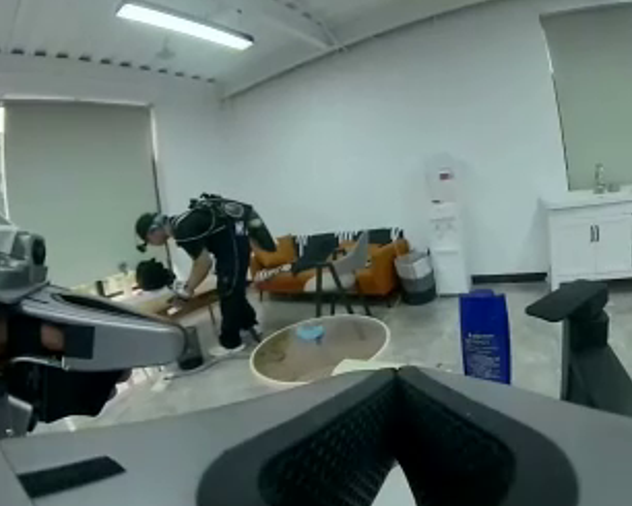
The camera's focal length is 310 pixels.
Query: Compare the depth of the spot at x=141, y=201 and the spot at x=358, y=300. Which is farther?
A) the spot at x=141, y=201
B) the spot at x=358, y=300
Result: A)
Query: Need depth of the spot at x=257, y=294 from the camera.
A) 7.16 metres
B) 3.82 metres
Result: B)
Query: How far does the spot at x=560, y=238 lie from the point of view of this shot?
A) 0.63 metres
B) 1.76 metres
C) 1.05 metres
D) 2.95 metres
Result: B)
